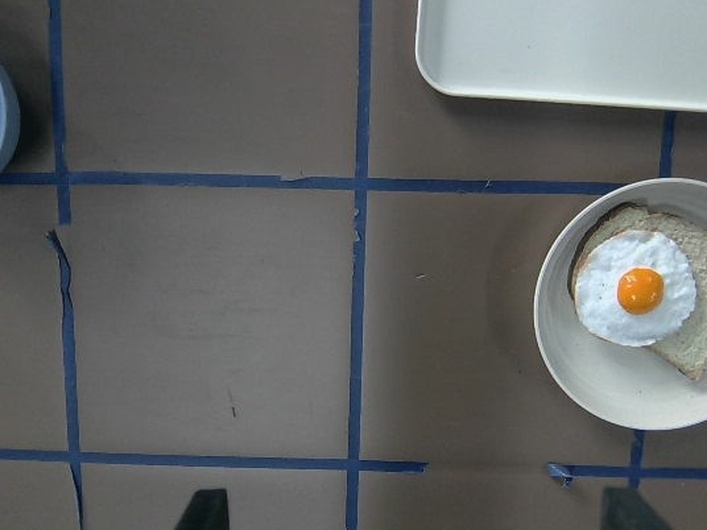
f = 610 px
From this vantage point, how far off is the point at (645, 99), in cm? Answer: 47.6 cm, roughly.
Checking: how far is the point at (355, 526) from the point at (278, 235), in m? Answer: About 0.262 m.
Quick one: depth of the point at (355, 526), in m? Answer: Its depth is about 0.527 m.
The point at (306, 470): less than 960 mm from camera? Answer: yes
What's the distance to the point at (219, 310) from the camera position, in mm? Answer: Somewhere near 508 mm.
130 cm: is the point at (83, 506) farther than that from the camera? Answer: no
